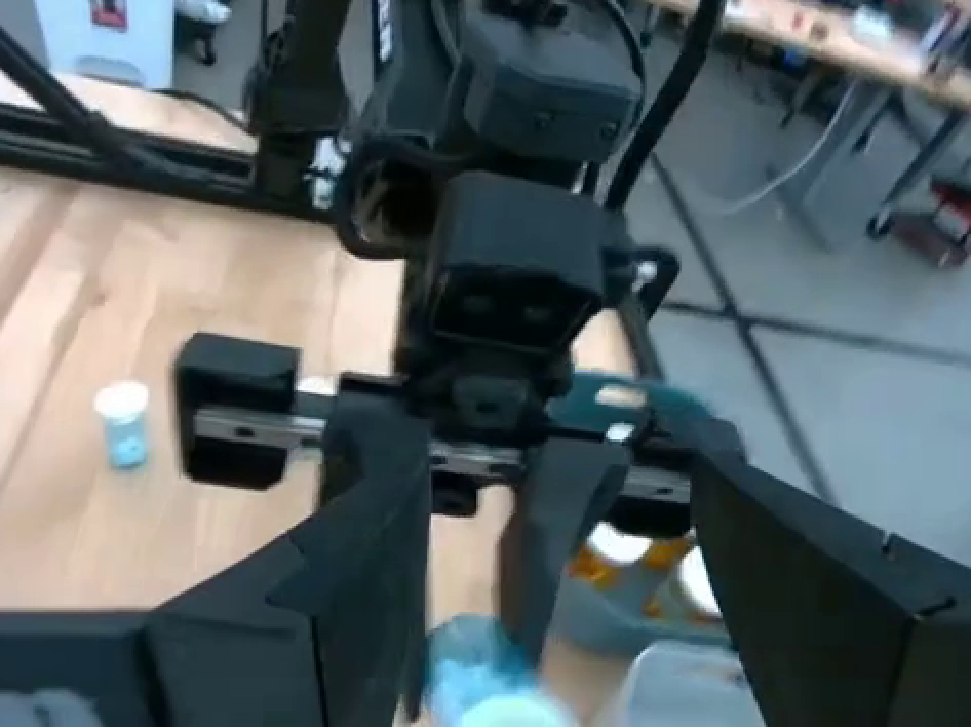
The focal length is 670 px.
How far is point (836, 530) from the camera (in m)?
0.075
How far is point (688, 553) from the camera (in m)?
0.458
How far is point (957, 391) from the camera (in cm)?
248.6
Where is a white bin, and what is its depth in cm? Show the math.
Position in the image: (107, 25)
Opposite edges: (44, 37), (173, 37)
Size in the image = 173 − 44 = 129 px
Actual size ≈ 33.6 cm
Depth = focal length × actual size ÷ size in the image = 670 × 33.6 ÷ 129 = 174.5 cm
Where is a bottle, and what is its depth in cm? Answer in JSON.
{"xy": [499, 693], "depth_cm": 13.7}
